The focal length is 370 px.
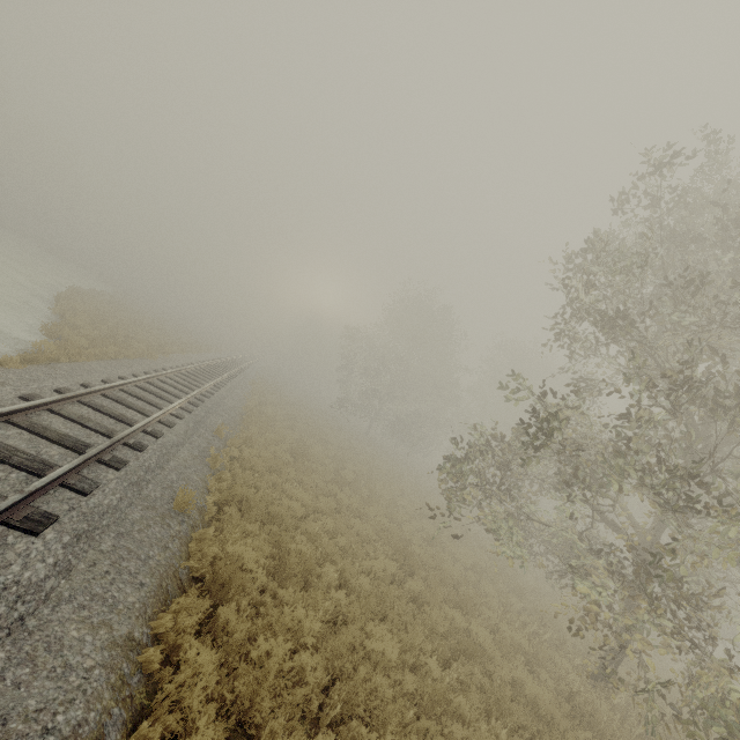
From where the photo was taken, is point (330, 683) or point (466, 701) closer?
point (330, 683)

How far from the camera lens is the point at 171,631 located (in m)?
4.68

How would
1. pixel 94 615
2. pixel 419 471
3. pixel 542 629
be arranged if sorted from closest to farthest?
1. pixel 94 615
2. pixel 542 629
3. pixel 419 471

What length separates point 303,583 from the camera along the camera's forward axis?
23.8 ft

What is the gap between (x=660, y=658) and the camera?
17.2 meters

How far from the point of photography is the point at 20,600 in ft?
12.3

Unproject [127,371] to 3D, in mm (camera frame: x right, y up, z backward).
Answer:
(-8879, -64, -13562)

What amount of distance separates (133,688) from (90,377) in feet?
31.4

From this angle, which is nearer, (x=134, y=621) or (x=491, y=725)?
(x=134, y=621)

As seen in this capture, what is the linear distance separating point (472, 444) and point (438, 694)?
24.9 feet

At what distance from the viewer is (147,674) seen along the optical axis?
13.7 feet

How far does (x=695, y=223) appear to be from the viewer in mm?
9984

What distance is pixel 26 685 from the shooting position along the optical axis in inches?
125

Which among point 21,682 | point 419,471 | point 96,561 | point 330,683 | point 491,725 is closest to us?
point 21,682

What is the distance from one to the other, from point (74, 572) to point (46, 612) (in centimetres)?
66

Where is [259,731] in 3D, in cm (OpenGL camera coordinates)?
(-128, -418, -428)

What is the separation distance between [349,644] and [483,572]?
10463mm

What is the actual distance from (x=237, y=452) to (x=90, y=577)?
738cm

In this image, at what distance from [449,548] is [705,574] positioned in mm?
8182

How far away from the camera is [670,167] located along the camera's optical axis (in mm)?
8594

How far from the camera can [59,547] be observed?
4.56 m

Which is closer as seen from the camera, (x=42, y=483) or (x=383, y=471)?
(x=42, y=483)
